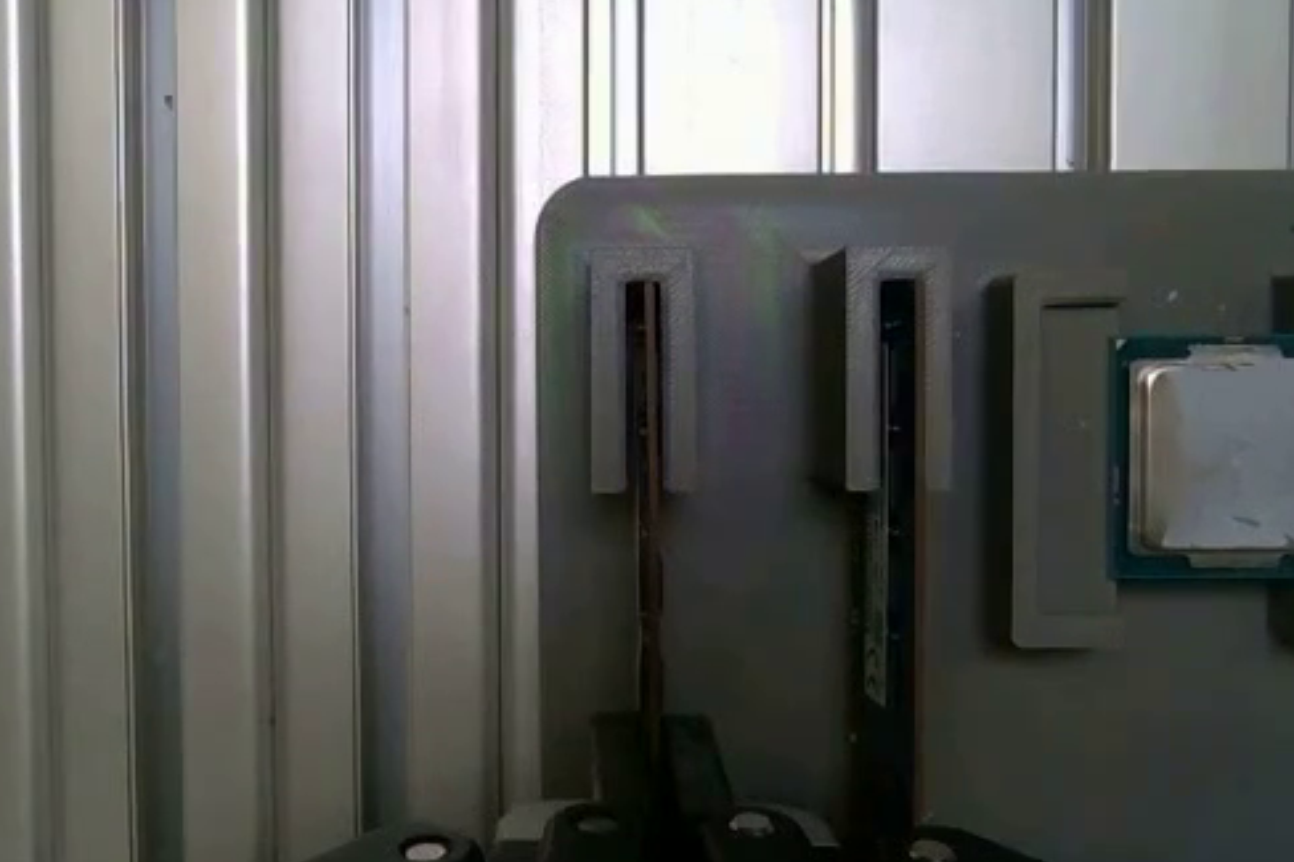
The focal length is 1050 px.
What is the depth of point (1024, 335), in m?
0.158
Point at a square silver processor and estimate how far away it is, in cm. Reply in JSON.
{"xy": [1231, 425], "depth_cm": 15.5}
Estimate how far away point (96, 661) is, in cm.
18.0
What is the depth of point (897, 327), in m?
0.150
